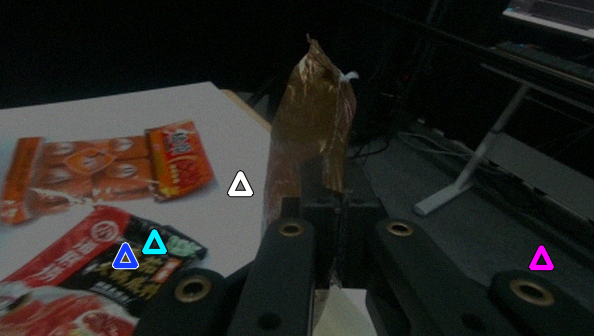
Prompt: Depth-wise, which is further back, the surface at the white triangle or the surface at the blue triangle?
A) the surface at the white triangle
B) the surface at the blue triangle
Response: A)

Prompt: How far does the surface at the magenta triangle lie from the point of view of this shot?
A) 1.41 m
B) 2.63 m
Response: A)

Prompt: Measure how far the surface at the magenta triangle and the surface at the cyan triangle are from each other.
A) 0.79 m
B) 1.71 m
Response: B)

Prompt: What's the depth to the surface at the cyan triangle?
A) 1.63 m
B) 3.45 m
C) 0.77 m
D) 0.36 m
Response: D)

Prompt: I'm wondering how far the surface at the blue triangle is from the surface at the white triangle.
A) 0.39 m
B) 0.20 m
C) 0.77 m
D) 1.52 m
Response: B)

